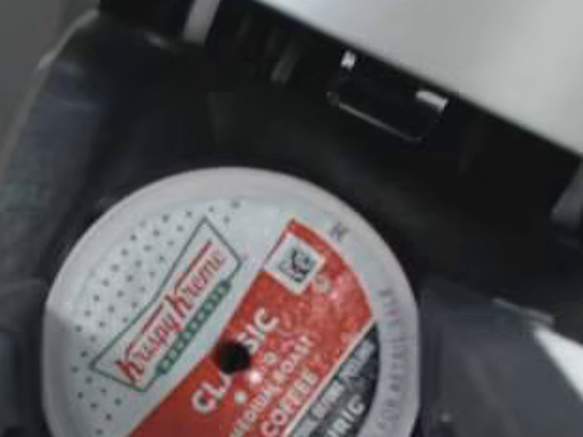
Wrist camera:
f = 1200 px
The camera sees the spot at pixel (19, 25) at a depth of 24.6 cm.
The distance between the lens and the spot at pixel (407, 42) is 13.7 cm.
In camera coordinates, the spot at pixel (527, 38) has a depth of 13.8 cm.
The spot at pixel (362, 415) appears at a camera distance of 12.2 cm.
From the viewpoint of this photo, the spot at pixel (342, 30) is 13.7 cm away.
